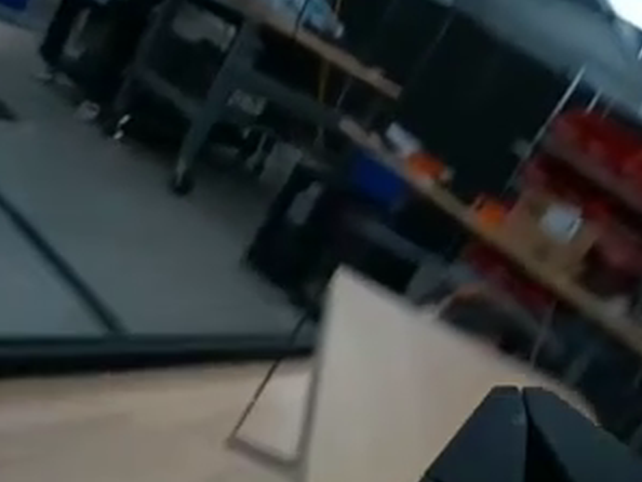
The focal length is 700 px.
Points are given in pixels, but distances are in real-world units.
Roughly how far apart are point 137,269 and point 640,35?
3400 millimetres

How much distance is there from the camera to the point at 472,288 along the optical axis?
2518 millimetres

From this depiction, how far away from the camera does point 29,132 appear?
11.034ft

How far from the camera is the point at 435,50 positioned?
15.231ft

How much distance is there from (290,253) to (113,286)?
2.891 feet

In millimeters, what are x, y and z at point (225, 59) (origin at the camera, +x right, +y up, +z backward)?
(-448, 895, -3724)

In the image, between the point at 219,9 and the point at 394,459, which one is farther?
the point at 219,9

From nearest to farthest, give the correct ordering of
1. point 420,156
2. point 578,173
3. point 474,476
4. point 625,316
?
point 474,476 < point 625,316 < point 420,156 < point 578,173

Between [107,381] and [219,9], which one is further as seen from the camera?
[219,9]

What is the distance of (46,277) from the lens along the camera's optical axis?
7.686 feet

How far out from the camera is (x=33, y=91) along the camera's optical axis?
152.70 inches

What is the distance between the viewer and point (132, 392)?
1.623 ft

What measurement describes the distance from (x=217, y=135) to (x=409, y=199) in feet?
4.036

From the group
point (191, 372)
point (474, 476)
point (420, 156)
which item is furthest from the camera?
point (420, 156)

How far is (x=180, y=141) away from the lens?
406.5 cm

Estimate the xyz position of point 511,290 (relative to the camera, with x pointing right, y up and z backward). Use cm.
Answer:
(103.2, -26.6, -369.9)

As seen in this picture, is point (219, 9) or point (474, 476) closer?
point (474, 476)

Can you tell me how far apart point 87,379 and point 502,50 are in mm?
4498

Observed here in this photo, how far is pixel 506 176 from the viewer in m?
4.459

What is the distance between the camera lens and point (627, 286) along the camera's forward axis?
9.798 feet

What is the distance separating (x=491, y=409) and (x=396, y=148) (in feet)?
10.646

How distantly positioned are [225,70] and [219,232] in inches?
33.19

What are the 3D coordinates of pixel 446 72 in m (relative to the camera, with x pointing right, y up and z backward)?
(0.826, 1.101, -4.609)
